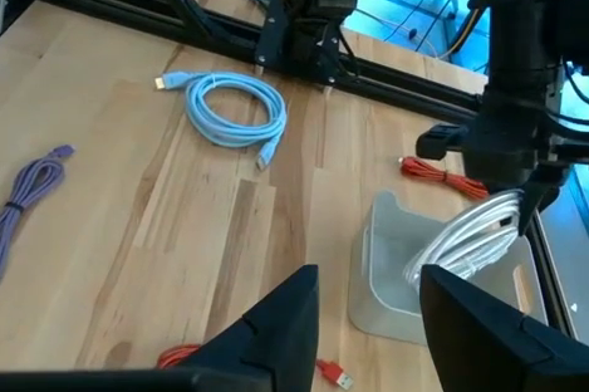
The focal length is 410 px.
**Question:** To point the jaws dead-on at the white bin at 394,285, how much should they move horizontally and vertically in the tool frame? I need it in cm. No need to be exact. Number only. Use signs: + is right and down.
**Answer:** 6, 19

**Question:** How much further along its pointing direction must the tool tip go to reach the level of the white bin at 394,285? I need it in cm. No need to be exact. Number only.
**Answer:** 31

